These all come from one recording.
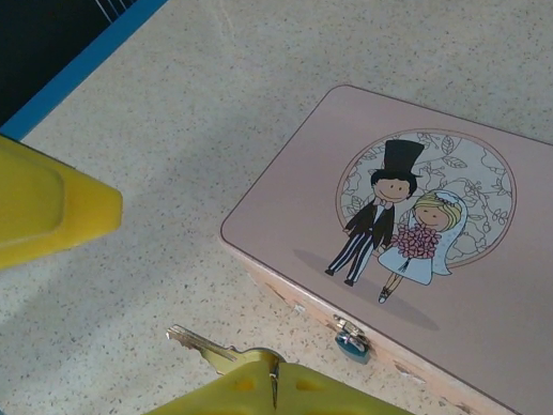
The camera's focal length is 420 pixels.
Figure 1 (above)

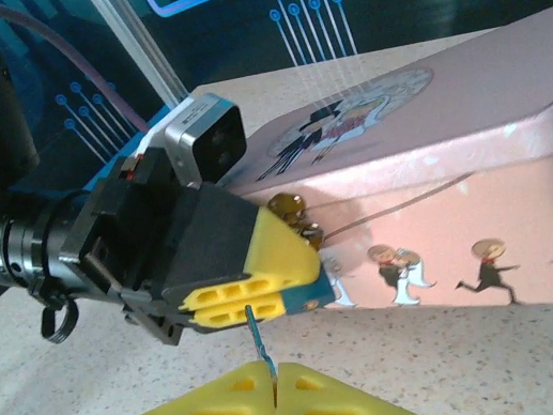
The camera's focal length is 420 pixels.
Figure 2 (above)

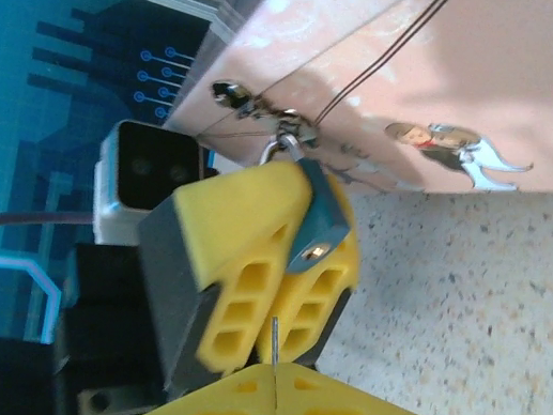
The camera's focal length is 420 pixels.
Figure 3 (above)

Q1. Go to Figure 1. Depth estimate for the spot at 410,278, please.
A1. 10.3 inches.

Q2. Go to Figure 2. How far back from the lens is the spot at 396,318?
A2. 11.3 inches.

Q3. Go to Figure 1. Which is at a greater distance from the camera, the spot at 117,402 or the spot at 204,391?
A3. The spot at 117,402.

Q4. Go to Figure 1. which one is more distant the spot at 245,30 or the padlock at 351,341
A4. The spot at 245,30.

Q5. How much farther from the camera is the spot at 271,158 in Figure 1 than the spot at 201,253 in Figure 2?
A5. 10.8 inches.

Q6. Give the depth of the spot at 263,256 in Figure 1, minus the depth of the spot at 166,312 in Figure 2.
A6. 4.2 inches.

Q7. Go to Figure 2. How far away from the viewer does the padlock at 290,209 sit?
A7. 8.3 inches.

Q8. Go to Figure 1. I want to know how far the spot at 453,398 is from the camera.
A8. 11.1 inches.

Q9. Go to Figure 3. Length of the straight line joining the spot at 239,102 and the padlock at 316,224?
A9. 1.8 inches.

